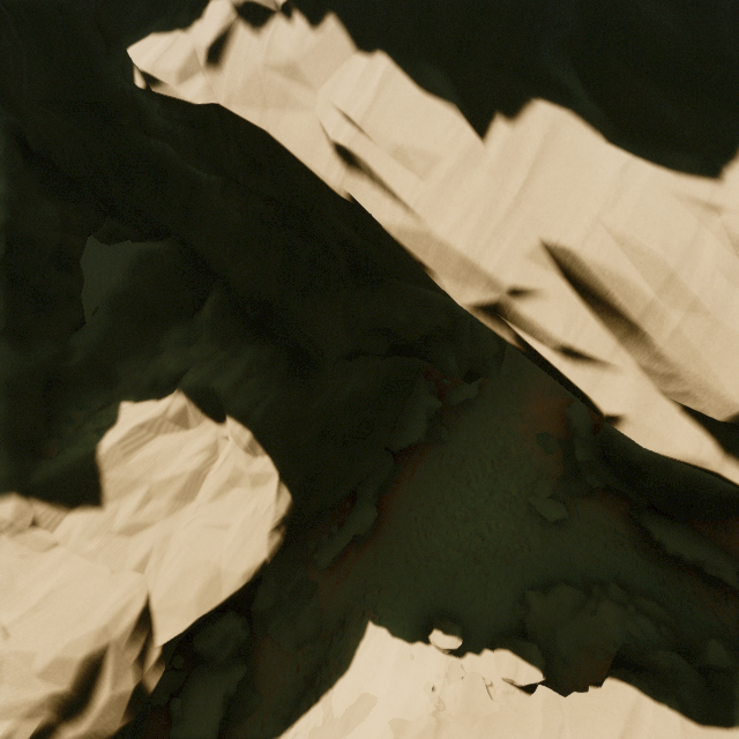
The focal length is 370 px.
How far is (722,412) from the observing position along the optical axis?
548cm

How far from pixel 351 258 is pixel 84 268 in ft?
133

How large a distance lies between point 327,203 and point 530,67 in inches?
176

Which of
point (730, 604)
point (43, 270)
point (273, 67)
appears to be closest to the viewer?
point (273, 67)

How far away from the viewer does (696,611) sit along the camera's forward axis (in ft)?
53.8

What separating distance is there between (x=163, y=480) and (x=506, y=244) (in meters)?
11.0

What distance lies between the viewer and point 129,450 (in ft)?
35.3

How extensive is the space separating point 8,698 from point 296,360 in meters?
10.4

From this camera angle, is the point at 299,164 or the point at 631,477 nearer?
the point at 299,164

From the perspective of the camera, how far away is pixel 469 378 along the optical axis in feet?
40.3

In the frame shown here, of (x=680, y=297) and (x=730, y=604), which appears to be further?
(x=730, y=604)

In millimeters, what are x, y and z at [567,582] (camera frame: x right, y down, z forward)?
(8701, 9360, 16234)

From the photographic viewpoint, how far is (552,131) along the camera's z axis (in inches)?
235

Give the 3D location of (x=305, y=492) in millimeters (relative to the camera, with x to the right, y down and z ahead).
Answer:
(-2249, 4316, 12969)

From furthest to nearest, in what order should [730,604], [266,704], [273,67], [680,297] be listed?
1. [730,604]
2. [266,704]
3. [273,67]
4. [680,297]

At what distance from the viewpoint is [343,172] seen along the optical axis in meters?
7.20

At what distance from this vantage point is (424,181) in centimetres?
648

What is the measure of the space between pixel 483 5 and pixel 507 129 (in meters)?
2.14

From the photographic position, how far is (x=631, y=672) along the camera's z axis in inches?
386

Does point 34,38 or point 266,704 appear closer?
point 34,38

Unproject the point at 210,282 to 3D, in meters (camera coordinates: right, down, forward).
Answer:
(-5.60, -3.07, 13.02)

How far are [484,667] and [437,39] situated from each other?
59.8ft

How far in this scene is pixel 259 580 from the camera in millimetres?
14000
